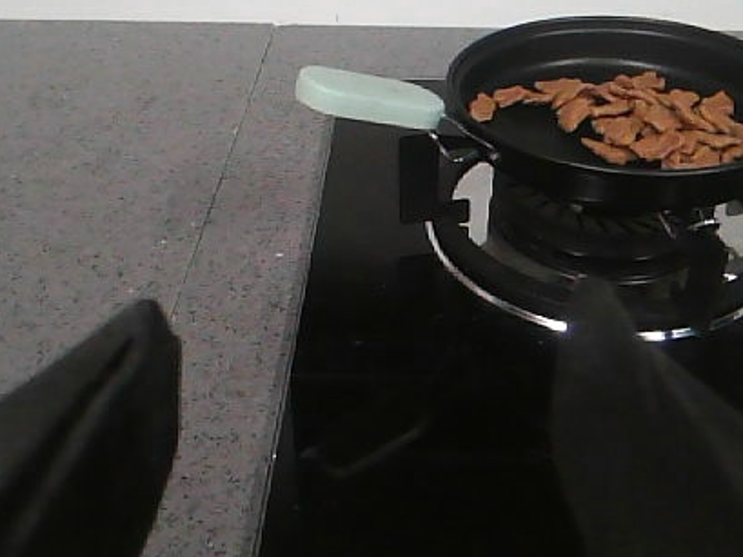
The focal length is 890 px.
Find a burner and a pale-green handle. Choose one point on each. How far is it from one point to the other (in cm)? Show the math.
Burner: pixel (689, 273), depth ≈ 37.6 cm
Pale-green handle: pixel (331, 91), depth ≈ 34.8 cm
Difference across the image ≈ 16.6 cm
Depth difference = 37.6 - 34.8 = 2.8 cm
Distance = √(difference across the image² + depth difference²) = √(16.6² + 2.8²) = 16.8 cm
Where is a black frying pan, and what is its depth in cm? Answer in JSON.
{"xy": [593, 48], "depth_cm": 48.3}
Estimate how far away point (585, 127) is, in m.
0.42
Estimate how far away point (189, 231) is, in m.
0.47
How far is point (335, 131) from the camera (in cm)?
55.5
